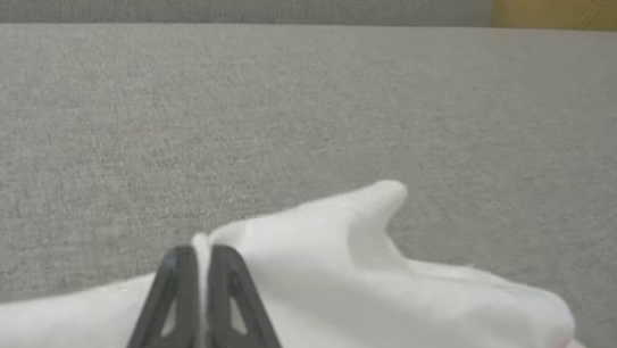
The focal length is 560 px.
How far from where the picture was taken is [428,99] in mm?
243

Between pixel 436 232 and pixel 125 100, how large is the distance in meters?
0.11

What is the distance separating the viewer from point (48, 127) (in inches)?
6.68

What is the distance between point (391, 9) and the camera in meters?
0.45

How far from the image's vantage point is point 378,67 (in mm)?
254

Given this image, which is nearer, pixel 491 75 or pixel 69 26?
pixel 69 26

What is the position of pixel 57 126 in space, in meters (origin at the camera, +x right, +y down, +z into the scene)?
(-0.082, -0.016, 0.172)

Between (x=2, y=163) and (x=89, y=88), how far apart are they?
4.8cm

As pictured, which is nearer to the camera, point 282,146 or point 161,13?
point 282,146

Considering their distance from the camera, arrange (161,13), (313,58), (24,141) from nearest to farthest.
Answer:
(24,141) → (313,58) → (161,13)

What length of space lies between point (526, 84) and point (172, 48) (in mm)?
162

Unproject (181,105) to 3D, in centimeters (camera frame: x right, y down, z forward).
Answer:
(-4.6, -2.5, 19.7)

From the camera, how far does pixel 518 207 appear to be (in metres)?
0.21

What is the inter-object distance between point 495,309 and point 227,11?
0.30 metres

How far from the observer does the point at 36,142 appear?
164mm

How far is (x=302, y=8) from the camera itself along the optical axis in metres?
0.41

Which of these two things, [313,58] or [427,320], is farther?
[313,58]

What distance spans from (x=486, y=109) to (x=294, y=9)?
20.2 cm

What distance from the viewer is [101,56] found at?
210 mm

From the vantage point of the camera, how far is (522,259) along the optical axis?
187 millimetres

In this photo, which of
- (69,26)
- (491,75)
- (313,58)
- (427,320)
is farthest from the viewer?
(491,75)

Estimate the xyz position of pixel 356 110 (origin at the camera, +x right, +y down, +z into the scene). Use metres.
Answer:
(0.017, -0.024, 0.223)

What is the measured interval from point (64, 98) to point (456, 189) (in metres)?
0.14
